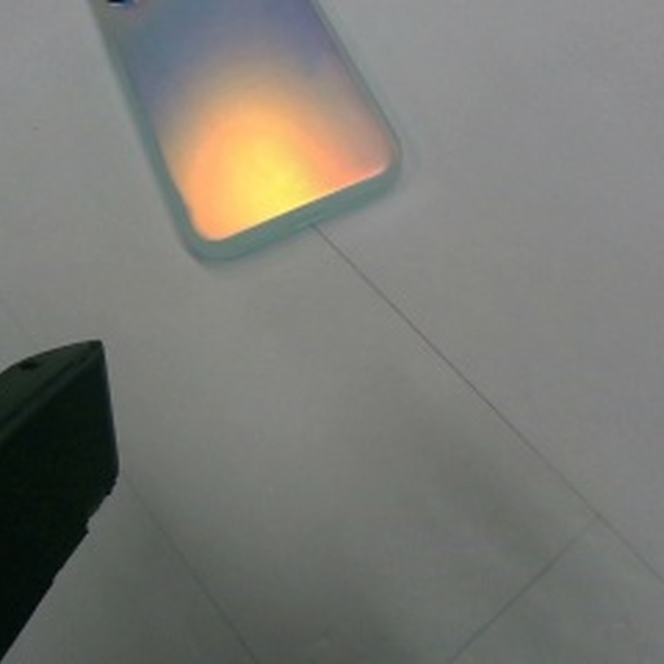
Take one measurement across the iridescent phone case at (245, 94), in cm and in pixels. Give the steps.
Real size ≈ 7.7 cm
Opposite edges: (145, 136), (344, 54)
Apparent size = √((344 - 145)² + (136 - 54)²) = 215 px
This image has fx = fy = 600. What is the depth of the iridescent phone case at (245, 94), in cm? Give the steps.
Distance = focal length × real size / apparent size = 600 × 7.7 / 215 = 21.5 cm
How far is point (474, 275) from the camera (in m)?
0.185
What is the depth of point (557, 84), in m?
0.206
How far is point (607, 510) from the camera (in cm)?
16.0
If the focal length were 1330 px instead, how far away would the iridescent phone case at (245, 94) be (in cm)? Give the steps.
Distance = focal length × real size / apparent size = 1330 × 7.7 / 215 = 47.6 cm
